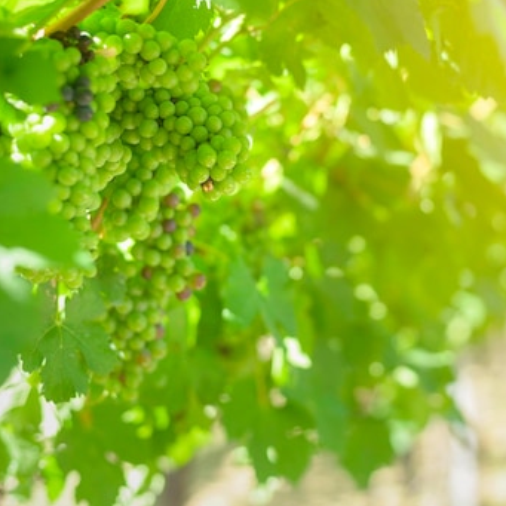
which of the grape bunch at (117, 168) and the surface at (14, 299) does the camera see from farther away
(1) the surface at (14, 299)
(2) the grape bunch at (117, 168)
(2)
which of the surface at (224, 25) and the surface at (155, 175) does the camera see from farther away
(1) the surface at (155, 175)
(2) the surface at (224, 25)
(2)
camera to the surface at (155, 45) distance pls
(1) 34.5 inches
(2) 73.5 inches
(1)
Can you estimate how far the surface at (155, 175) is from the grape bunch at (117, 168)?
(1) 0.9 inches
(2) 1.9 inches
(2)
